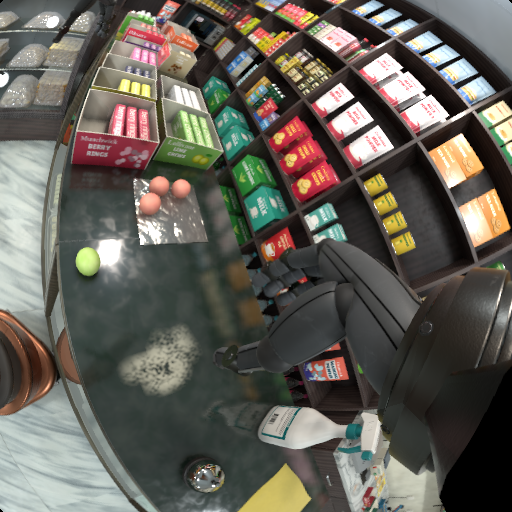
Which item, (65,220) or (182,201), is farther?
(182,201)

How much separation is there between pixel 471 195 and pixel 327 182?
91.7 centimetres

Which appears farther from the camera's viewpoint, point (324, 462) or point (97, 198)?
point (324, 462)

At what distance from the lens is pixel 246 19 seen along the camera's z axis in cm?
141.1

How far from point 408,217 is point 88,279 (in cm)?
146.0

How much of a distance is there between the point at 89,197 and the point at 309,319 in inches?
18.21

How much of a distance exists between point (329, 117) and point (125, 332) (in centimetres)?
172.9

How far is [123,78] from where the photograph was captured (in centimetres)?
39.7

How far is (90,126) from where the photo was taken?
366 mm

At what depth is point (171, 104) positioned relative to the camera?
1.659ft

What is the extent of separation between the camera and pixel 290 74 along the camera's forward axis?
1189 millimetres

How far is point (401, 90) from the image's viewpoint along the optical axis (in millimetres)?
750

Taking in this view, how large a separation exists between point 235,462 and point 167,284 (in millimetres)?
418

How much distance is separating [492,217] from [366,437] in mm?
1058

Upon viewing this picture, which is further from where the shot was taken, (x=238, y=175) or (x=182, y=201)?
(x=238, y=175)

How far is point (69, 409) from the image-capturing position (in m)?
0.67

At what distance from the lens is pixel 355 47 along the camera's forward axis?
839mm

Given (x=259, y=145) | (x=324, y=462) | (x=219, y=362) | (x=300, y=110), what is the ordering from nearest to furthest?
(x=219, y=362)
(x=324, y=462)
(x=300, y=110)
(x=259, y=145)

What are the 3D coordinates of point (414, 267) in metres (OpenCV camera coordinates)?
(0.955, 0.069, 1.065)

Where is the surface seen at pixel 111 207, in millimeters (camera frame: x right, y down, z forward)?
(-295, -99, 368)

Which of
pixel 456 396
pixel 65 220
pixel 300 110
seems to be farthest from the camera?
pixel 300 110

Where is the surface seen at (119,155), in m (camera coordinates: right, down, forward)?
(-0.300, -0.221, 0.376)

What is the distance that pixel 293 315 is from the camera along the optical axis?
8.1cm
